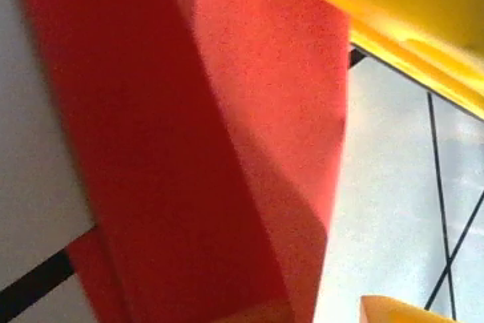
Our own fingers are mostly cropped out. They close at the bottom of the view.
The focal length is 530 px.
Query: Estimate the left/right move needed to align the gripper with the red paper sheet at (196, 67).
Result: left: 0.020 m
Query: what depth is the red paper sheet at (196, 67) at
Result: about 0.077 m
Query: Looking at the wrist camera feed, what's the up/down separation between the red paper sheet at (196, 67) and the gripper's pointing line?
Result: up: 0.046 m
